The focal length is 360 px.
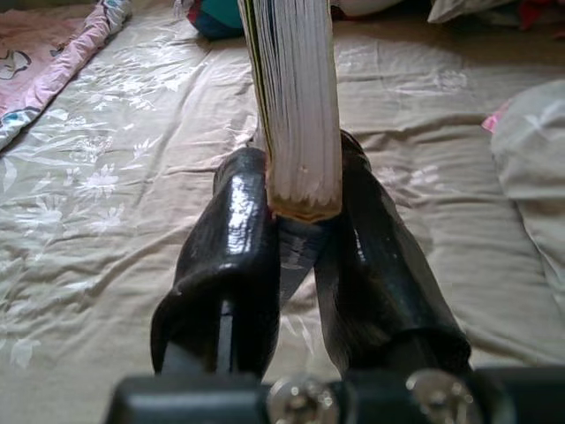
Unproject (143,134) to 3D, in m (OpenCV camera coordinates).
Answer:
(-0.277, -0.149, 0.727)

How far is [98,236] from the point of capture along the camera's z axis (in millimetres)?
556

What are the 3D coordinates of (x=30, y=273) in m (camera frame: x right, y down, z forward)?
(-0.366, 0.098, 0.522)

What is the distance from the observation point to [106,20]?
3.431 ft

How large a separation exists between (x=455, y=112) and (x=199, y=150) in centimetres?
46.5

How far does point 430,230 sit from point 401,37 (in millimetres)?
546

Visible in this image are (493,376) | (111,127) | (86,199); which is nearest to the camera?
(493,376)

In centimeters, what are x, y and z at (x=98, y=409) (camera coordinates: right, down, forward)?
(-19.5, 22.0, 38.3)

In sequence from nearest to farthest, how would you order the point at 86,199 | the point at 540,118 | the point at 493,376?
the point at 493,376
the point at 540,118
the point at 86,199

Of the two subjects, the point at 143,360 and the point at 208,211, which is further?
the point at 143,360

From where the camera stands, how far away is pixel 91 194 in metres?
0.625

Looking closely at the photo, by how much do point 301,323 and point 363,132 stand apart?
363 mm

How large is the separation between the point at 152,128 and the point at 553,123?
67.9 cm

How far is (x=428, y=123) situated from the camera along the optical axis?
612mm

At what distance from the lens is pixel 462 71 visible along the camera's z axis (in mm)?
696

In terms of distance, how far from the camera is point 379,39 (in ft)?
2.705

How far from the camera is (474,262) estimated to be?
43.5 centimetres

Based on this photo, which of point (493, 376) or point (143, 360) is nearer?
point (493, 376)

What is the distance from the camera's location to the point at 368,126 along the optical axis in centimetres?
63.3

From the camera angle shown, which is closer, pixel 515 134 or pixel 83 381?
pixel 83 381

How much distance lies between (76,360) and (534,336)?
514 millimetres

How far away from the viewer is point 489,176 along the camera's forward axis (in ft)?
1.707

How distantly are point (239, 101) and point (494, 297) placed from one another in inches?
23.06
